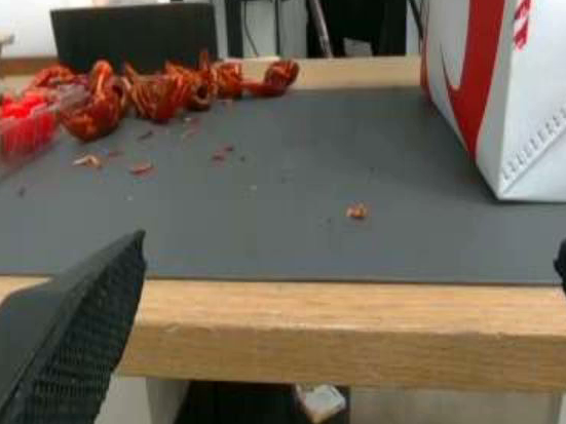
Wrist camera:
Input: What distance separates point <334, 302> from the camera? (in m) No need to be exact. Leave out the unit.
Output: 0.22
Input: Is point <522, 10> more in the foreground than point <275, 393>?
Output: yes
Input: distance from point <186, 9> to point <276, 346>? (in m) No need to be exact. Leave out the unit.
Output: 0.63
